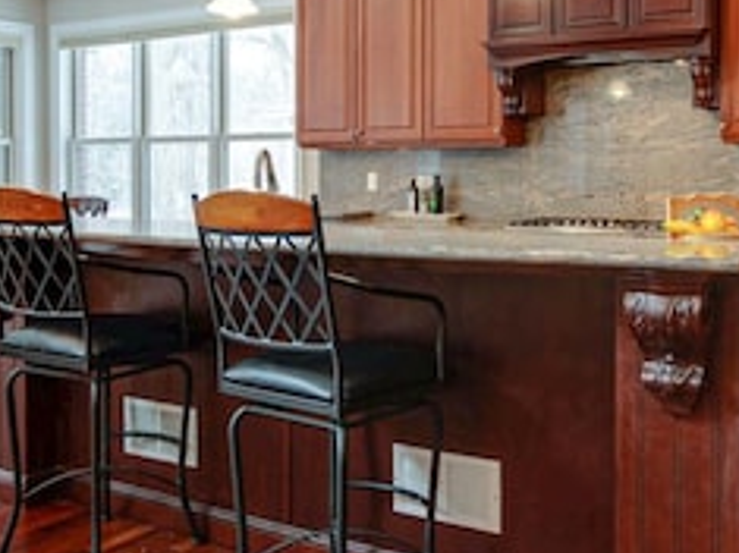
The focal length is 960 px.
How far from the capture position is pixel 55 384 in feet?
11.8

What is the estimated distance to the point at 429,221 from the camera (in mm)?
5375

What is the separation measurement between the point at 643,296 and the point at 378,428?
3.27 ft

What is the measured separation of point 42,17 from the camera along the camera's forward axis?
24.8 feet

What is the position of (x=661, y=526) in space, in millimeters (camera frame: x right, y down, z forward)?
(666, 555, 2193)

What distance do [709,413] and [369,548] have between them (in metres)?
1.13

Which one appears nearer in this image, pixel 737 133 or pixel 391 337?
pixel 391 337

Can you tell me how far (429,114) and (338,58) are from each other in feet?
2.35

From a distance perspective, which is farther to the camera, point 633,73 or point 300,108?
point 300,108

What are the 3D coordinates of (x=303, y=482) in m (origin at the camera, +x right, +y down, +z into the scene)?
(-0.18, 0.60, 2.96)

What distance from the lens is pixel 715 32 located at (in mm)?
4259

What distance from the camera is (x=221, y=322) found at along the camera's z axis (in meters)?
2.54

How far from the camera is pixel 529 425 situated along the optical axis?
2523mm

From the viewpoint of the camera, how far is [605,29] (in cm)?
442

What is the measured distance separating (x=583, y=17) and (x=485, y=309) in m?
2.48

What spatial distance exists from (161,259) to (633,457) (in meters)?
1.63

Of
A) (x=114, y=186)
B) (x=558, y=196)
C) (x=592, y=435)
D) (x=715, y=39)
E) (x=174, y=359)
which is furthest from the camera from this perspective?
(x=114, y=186)

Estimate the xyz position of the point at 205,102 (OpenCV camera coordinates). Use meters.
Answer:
(-1.15, -1.26, 6.83)

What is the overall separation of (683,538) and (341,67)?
3902 millimetres

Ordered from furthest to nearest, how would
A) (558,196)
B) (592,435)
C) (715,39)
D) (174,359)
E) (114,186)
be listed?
(114,186) > (558,196) > (715,39) > (174,359) > (592,435)

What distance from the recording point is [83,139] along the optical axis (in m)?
7.55

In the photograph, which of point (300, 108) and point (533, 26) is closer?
point (533, 26)

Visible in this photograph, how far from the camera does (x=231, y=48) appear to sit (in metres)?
6.65
